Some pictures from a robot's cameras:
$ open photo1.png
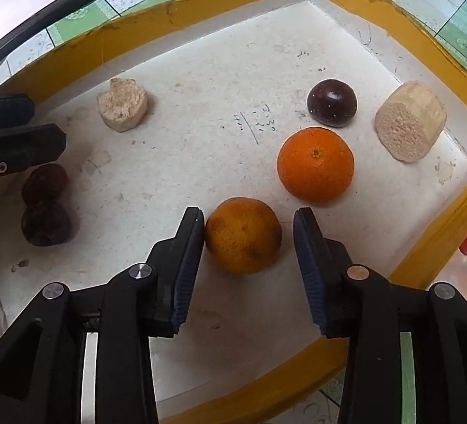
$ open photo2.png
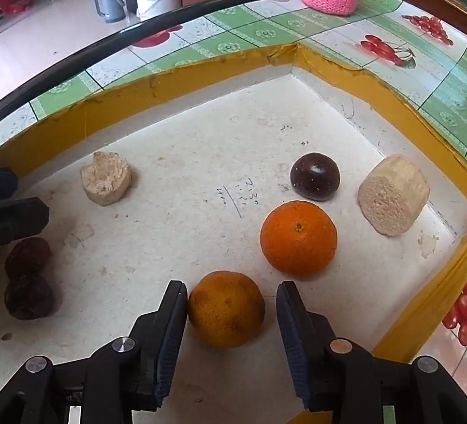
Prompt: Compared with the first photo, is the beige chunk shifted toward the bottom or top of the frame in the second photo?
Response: bottom

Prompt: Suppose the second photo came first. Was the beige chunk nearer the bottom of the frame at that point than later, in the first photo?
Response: yes

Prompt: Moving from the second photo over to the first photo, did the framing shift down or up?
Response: down

